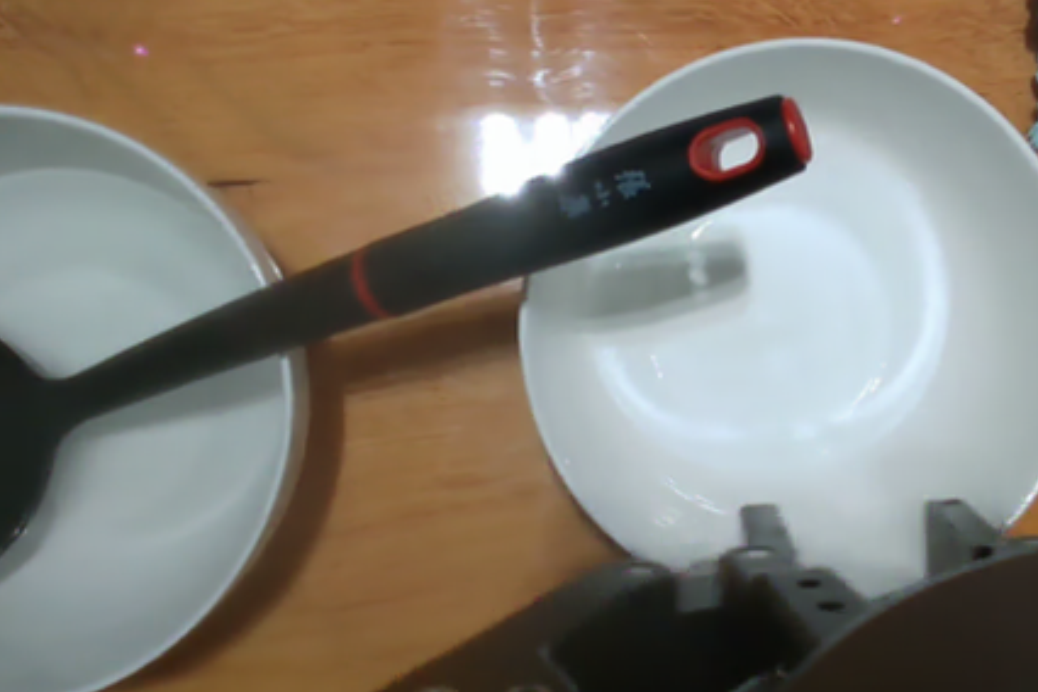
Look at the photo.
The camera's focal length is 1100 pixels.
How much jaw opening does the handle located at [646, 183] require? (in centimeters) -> Somewhere near 2.1 centimeters.
